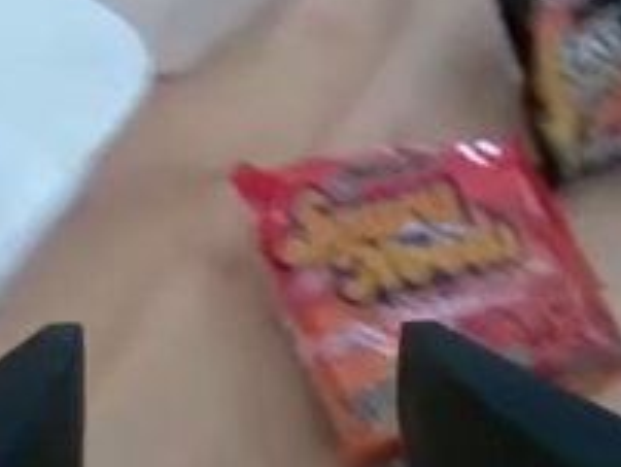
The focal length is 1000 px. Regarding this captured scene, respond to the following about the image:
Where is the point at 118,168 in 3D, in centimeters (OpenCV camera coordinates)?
(-7.8, -2.6, 39.6)

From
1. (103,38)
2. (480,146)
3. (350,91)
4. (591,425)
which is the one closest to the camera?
(591,425)

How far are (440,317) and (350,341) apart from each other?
0.112 ft

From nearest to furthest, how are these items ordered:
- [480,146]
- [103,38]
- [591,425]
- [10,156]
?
[591,425]
[103,38]
[10,156]
[480,146]

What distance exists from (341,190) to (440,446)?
0.287m

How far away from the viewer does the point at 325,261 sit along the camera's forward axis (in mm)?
370

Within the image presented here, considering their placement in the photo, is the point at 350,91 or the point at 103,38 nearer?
the point at 103,38

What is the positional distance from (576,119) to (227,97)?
6.28 inches

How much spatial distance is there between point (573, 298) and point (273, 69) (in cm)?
16.3

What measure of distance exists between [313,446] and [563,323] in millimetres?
102

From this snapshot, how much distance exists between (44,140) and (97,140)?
0.242ft

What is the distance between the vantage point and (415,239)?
379 mm

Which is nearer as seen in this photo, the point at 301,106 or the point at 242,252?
the point at 242,252

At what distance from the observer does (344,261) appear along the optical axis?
0.370 m

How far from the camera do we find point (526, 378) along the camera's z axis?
94mm

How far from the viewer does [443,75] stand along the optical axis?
1.638ft

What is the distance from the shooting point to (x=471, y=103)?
49.5 cm

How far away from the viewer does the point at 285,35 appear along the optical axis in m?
0.472

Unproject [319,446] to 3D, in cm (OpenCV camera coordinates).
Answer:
(0.2, 7.7, 37.0)

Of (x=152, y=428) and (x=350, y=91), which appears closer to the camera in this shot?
(x=152, y=428)

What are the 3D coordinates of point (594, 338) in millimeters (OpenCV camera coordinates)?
(102, 38, 392)

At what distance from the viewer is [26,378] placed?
0.087m

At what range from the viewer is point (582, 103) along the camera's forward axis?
47.6 cm
